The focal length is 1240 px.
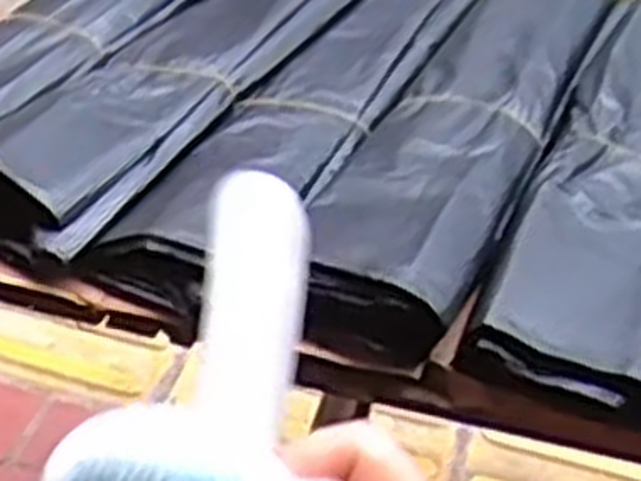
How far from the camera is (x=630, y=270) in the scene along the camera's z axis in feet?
1.898

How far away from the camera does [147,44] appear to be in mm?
709

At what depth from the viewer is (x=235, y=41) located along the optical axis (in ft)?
2.300

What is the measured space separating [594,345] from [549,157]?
0.451 feet

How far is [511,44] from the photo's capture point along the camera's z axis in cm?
69.7

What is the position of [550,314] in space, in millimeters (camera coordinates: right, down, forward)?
(98, 32, 540)

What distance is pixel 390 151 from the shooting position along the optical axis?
0.621 metres

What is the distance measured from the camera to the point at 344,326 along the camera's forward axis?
54.8 cm

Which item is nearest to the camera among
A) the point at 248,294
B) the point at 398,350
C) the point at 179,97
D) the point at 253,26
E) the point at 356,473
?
the point at 356,473

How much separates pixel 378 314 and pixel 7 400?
31.25 inches

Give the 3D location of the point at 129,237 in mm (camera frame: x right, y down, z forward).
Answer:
(-89, -2, 571)

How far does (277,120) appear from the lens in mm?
640

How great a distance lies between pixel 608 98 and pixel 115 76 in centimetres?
26.3

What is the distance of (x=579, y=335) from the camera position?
536 millimetres

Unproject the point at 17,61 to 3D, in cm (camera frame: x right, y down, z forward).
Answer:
(-16.9, -10.0, 68.0)

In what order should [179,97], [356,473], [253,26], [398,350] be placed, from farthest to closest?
1. [253,26]
2. [179,97]
3. [398,350]
4. [356,473]

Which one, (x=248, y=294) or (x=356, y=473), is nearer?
(x=356, y=473)

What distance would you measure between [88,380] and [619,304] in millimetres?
805

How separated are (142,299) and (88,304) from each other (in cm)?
2.9

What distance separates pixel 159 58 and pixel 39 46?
0.071 metres

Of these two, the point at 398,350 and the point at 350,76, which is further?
the point at 350,76

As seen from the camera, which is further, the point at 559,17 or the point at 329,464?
the point at 559,17

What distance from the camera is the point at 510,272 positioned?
0.556m
